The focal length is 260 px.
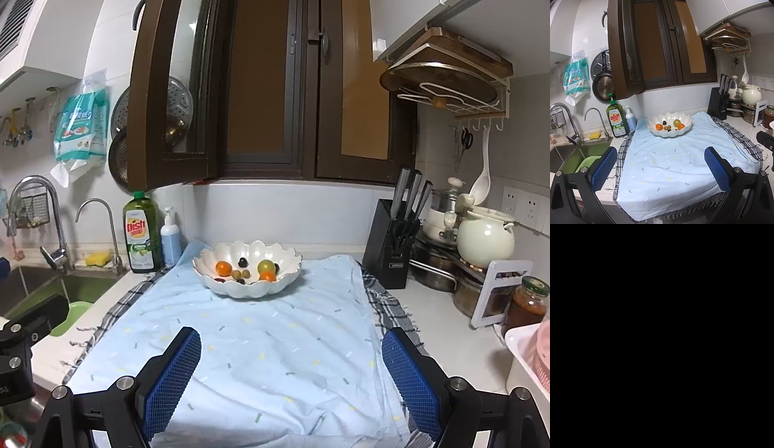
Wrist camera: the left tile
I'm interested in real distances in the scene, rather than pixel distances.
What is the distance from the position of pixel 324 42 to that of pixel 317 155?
39.9 cm

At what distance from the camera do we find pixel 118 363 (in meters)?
0.337

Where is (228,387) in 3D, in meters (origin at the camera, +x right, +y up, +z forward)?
(-0.072, -0.234, 0.317)

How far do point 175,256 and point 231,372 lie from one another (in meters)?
0.480

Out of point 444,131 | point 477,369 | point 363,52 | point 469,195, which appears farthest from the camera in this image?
point 363,52

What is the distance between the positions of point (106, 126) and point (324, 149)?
2.437ft

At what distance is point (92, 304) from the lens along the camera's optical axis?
715 mm

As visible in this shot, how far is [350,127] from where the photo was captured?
0.786 m

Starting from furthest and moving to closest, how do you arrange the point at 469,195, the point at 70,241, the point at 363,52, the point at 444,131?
the point at 70,241
the point at 363,52
the point at 444,131
the point at 469,195

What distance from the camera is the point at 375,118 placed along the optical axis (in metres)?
0.778

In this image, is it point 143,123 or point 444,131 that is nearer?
point 143,123

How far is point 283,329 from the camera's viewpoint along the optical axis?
1.538 feet

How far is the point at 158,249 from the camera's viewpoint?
2.381 feet

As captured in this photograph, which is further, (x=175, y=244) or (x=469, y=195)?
(x=175, y=244)

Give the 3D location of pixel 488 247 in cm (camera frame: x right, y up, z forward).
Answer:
(45.2, -3.4, 41.3)

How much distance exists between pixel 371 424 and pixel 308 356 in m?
0.166

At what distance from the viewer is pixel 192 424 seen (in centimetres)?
24.9

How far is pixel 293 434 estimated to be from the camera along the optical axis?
242 millimetres

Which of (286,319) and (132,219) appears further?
(132,219)

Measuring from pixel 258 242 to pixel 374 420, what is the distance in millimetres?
601

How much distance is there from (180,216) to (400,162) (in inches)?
29.45

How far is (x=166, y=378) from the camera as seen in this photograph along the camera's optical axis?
0.074 metres

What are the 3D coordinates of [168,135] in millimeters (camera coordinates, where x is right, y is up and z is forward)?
(-306, 259, 671)
